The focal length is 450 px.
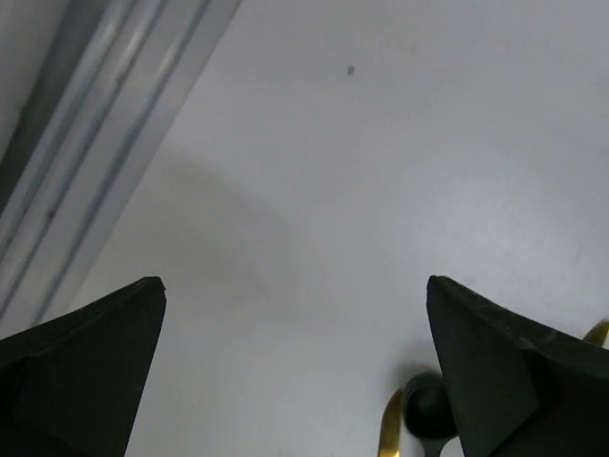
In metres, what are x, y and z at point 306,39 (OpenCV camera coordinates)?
(0.002, -0.140, 0.331)

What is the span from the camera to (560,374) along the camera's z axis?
0.227 feet

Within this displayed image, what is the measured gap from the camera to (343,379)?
33.6cm

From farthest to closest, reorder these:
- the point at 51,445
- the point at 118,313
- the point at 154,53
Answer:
1. the point at 154,53
2. the point at 118,313
3. the point at 51,445

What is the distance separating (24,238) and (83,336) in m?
0.326

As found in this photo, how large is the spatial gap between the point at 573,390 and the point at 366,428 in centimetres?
29.9

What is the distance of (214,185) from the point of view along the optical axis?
338mm

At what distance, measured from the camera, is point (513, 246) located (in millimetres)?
326

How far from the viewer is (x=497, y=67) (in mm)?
323

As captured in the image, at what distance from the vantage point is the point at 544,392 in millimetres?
74

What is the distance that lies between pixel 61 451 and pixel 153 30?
340 millimetres

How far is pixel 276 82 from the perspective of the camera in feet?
1.094

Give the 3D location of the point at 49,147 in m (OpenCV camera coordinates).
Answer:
(-0.212, -0.067, 0.369)

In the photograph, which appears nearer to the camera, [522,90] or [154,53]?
[522,90]

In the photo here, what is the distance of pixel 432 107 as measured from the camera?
0.327 meters

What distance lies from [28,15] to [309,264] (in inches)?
11.21

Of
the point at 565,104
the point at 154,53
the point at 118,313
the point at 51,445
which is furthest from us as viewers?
the point at 154,53

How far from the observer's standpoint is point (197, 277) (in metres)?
0.341

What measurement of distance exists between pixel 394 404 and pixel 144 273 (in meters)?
0.216

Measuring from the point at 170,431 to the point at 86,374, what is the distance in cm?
28.1

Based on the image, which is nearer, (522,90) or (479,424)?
(479,424)

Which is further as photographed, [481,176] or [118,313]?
[481,176]

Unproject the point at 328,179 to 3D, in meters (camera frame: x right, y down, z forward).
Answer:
(0.018, -0.036, 0.333)
